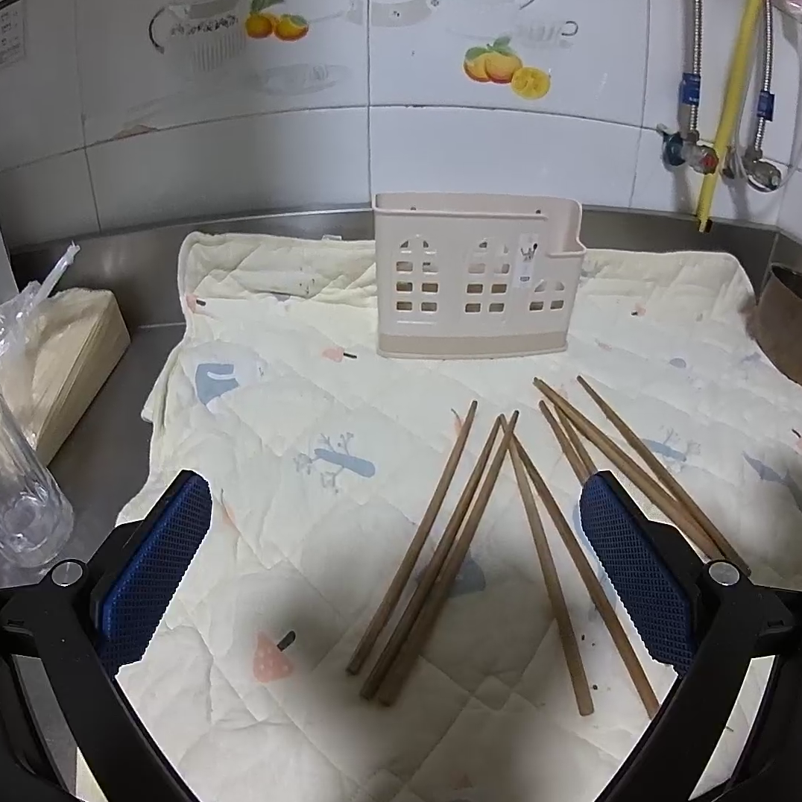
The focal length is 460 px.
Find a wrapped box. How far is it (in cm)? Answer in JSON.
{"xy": [64, 342], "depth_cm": 36.1}
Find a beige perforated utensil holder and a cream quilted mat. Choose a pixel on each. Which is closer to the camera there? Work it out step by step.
Beige perforated utensil holder: at (478, 279), depth ≈ 39.0 cm
Cream quilted mat: at (280, 431), depth ≈ 34.6 cm
Compare the depths: 34.6 < 39.0
Answer: cream quilted mat
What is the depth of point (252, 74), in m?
0.394
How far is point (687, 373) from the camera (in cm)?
40.7
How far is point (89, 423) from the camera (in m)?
0.356
